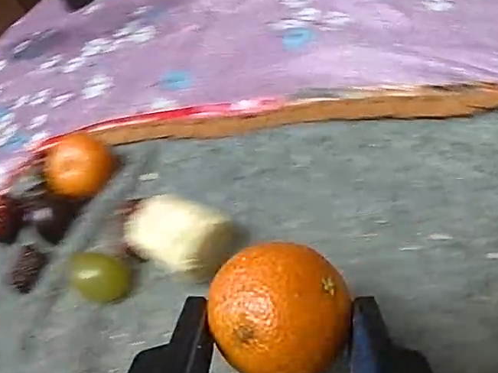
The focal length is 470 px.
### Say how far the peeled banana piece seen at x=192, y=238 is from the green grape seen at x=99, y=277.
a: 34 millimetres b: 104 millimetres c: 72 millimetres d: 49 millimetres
d

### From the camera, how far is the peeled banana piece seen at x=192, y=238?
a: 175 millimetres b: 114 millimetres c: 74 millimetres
a

